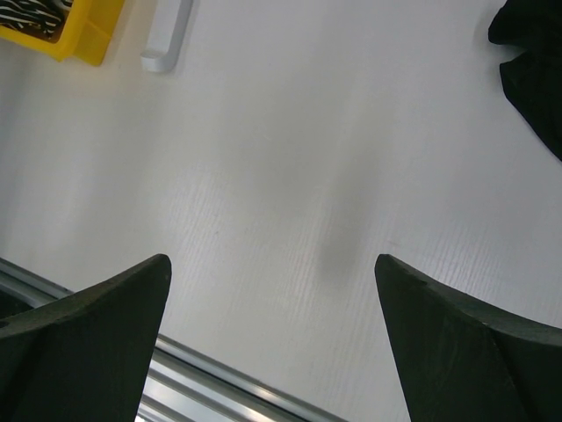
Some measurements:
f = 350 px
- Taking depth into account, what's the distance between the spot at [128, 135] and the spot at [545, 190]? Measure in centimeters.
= 42.6
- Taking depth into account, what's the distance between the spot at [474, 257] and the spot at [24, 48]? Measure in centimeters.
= 59.3
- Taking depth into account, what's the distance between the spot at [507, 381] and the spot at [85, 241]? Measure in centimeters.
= 43.9
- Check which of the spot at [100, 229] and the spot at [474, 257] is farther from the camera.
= spot at [100, 229]
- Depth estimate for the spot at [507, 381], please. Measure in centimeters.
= 6.5
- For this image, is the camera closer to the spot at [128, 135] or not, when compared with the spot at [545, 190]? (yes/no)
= No
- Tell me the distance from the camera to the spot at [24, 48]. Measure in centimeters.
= 45.2
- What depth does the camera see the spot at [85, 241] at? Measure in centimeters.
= 40.7
